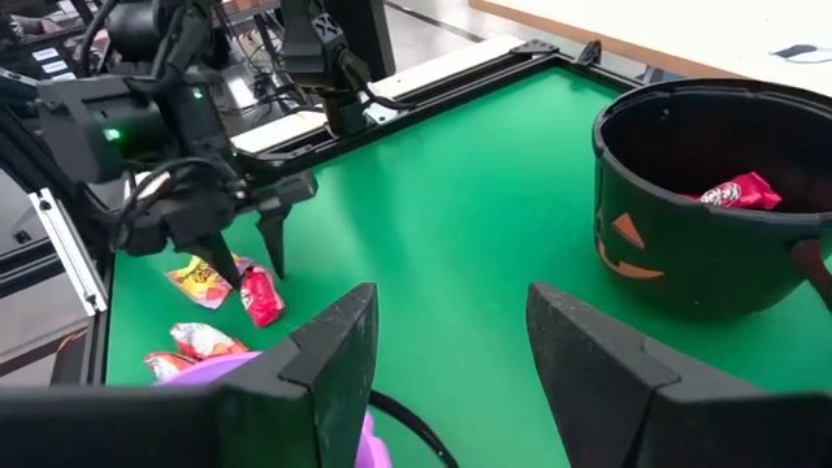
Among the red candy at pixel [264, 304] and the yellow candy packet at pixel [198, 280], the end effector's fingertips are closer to the red candy.
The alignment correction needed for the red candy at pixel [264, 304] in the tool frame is 15.8 cm to the left and 15.6 cm down.
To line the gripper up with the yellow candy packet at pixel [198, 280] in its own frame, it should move 24.9 cm to the left and 15.7 cm down.
